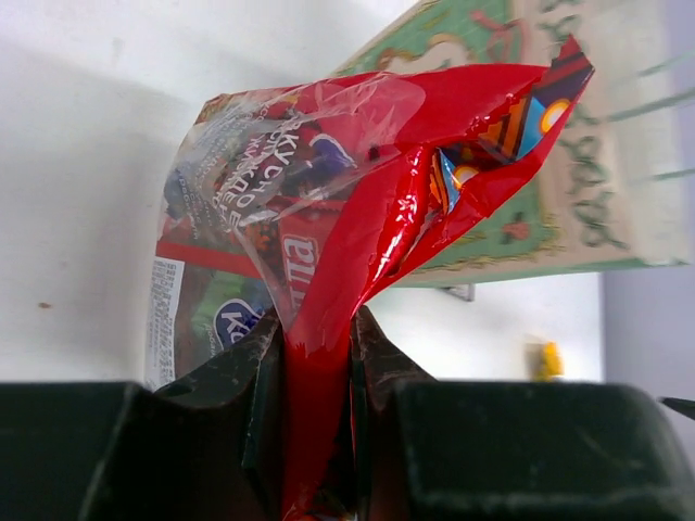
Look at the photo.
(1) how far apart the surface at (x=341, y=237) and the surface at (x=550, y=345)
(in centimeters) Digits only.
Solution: 59.8
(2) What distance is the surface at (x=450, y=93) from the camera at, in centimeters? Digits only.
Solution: 12.0
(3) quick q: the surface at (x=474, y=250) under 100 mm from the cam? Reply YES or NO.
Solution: NO.
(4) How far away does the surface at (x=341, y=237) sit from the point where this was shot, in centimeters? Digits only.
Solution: 10.9
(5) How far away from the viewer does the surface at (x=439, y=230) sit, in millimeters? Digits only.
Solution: 117
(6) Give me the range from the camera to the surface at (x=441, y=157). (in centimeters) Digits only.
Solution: 11.4
